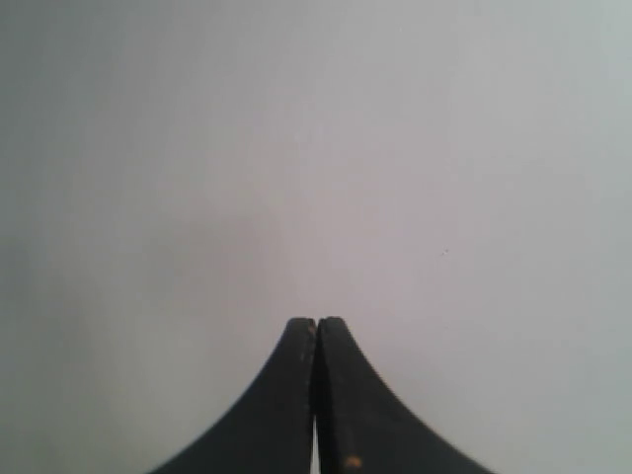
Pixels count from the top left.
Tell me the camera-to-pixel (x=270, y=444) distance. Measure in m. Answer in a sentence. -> The depth of pixel (x=270, y=444) is 0.067 metres.
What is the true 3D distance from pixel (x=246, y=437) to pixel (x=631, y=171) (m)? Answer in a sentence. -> The direct distance between pixel (x=246, y=437) and pixel (x=631, y=171) works out to 0.535 metres.
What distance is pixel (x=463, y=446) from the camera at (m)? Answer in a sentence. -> Measured from the camera, pixel (x=463, y=446) is 0.524 metres away.
